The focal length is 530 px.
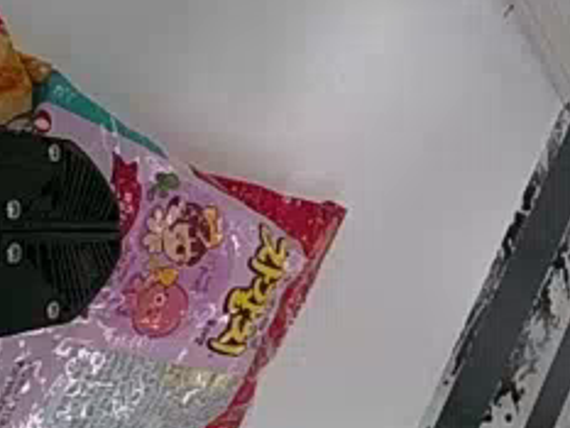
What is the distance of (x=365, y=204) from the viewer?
0.383 meters

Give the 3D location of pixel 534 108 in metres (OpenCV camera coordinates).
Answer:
(0.234, -0.099, 0.500)

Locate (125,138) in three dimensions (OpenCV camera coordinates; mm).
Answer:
(-68, -32, 229)

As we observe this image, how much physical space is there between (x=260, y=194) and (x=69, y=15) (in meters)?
0.131

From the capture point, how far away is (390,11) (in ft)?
1.198

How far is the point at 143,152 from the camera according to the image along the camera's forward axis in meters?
0.233

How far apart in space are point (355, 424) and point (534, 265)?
6.451 ft

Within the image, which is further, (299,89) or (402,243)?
(402,243)

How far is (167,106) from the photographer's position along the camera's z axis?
0.916 ft

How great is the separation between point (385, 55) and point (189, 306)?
22.5cm

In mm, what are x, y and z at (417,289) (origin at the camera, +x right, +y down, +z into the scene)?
(109, 63, 437)

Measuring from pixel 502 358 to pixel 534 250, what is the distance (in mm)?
451

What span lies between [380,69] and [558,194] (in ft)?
6.789

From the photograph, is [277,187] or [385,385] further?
[385,385]

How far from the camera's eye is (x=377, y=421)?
43.7cm

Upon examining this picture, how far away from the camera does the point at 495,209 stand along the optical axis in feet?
1.605

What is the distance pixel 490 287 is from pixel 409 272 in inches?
66.39

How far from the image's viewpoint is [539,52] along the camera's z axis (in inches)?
19.04

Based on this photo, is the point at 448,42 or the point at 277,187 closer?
the point at 277,187

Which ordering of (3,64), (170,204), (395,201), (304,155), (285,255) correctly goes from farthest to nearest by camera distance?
(395,201)
(304,155)
(285,255)
(170,204)
(3,64)

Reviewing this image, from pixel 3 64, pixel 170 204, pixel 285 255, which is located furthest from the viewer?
pixel 285 255

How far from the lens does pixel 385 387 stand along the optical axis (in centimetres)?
43.5

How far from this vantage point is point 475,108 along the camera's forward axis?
0.445 metres
